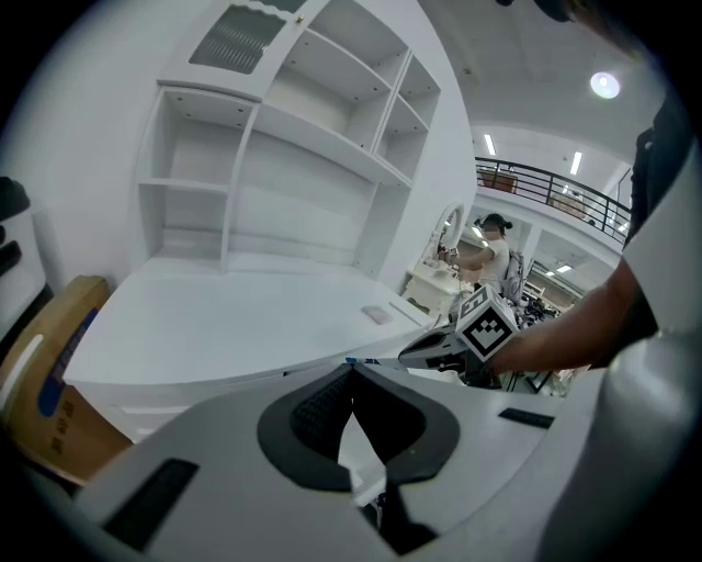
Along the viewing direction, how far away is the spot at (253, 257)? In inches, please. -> 24.9 in
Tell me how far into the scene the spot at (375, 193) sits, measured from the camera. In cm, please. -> 89.7 cm
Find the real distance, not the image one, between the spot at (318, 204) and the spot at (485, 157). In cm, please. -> 538.3 cm
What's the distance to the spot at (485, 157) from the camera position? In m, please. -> 3.093 m
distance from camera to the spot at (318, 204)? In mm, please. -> 761 mm
